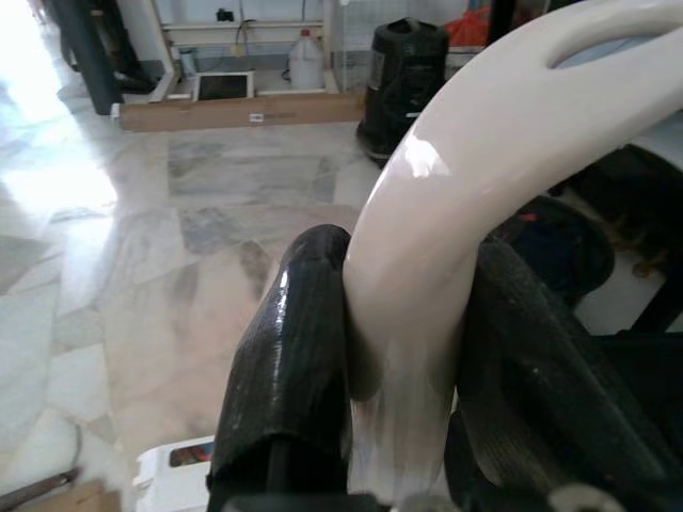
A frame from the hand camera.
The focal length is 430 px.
Q: How much further from the camera does point column 77, row 299 appear to be than point column 130, row 398? Report lengths in cm.
A: 18.2 cm.
Q: Give an estimate of the distance between point column 130, row 398 and point column 153, row 435. Report lengths in cm.
A: 9.9 cm.
Q: How far off is point column 531, row 224 from whoever took this picture? Report lengths in cm.
A: 81.9 cm.
Q: Please report the distance between the lens and point column 64, row 264. Report lengths in cm.
A: 110.8 cm.
